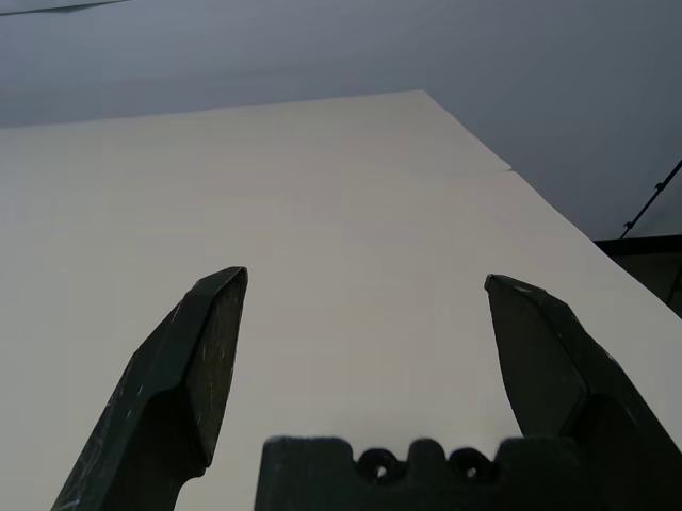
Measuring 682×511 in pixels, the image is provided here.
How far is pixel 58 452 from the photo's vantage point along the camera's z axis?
19.8cm

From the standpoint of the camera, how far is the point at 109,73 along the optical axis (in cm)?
71.1

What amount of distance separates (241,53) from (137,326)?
1.942ft

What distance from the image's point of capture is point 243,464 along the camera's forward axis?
184 mm

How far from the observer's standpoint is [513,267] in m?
0.28

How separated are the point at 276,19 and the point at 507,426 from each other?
716 millimetres

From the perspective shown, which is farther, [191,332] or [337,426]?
[337,426]

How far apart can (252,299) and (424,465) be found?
241 millimetres

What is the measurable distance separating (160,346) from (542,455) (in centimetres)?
6.7

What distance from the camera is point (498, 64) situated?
796 mm

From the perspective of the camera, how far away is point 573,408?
7.9 centimetres

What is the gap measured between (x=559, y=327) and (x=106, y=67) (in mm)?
826

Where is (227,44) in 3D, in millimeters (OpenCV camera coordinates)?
(-183, -358, 707)

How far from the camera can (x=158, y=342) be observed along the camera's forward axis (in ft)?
0.27

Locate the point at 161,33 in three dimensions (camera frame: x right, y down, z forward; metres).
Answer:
(-0.287, -0.366, 0.685)

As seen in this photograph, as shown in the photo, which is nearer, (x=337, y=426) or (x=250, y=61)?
(x=337, y=426)

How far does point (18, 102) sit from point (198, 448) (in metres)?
0.88

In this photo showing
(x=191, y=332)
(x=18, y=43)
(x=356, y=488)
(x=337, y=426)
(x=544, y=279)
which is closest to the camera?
(x=356, y=488)

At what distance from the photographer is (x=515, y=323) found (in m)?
0.10

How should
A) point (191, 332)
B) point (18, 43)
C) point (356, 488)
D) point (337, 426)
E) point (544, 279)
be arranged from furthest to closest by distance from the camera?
point (18, 43), point (544, 279), point (337, 426), point (191, 332), point (356, 488)

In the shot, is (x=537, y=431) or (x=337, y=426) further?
(x=337, y=426)

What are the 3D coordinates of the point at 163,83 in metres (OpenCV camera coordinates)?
(-0.301, -0.301, 0.730)

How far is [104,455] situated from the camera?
61 mm
